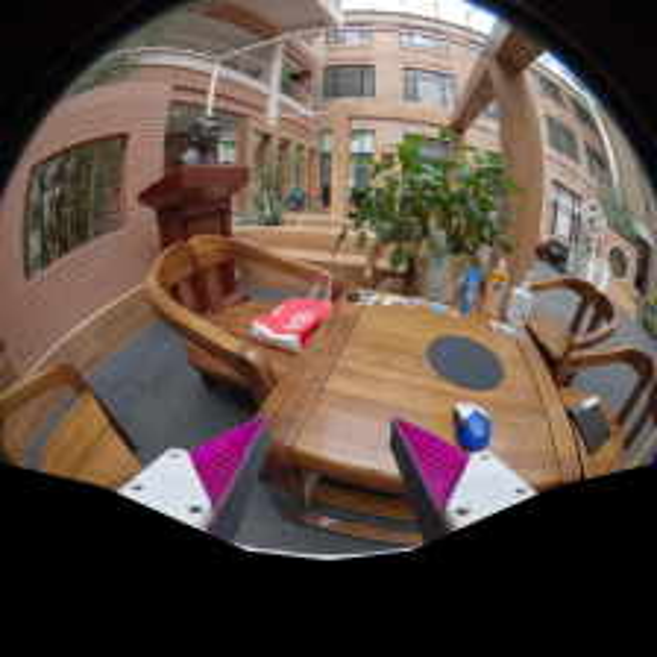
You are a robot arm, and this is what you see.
The spot at pixel 438,415 is at a depth of 429 mm.
From the camera's viewpoint, the closer of the potted plant near 432,200 and the spot at pixel 321,139 is the potted plant near 432,200.
The depth of the blue mouse near 473,429 is 351 mm.
Between the spot at pixel 262,303 and the wooden table near 368,382, the one that comes first in depth is the wooden table near 368,382.
